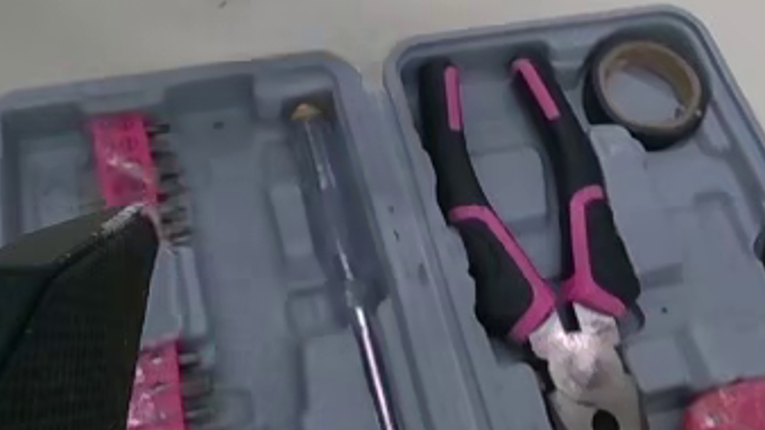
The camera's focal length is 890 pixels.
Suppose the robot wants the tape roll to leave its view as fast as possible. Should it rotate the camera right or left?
left

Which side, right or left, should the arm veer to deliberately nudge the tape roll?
right

